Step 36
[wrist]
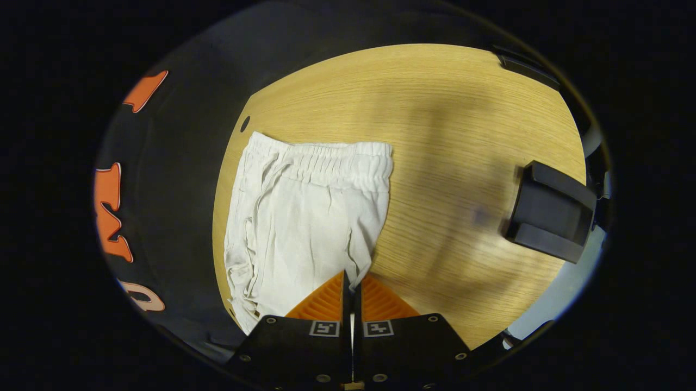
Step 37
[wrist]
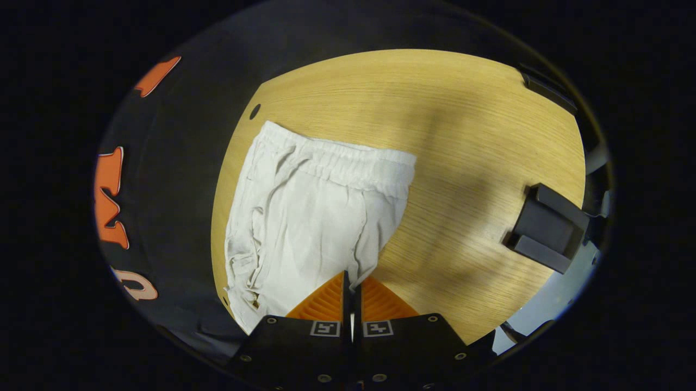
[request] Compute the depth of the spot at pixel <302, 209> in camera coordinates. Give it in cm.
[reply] 20.1 centimetres
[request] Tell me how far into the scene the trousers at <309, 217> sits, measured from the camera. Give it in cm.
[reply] 19.5 centimetres
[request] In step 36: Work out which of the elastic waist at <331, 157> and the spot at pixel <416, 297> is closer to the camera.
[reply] the spot at pixel <416, 297>
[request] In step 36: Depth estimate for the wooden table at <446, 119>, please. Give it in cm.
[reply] 11.4 centimetres
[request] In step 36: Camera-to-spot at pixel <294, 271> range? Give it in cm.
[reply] 18.2 centimetres
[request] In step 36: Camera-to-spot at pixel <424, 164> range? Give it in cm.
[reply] 12.4 centimetres
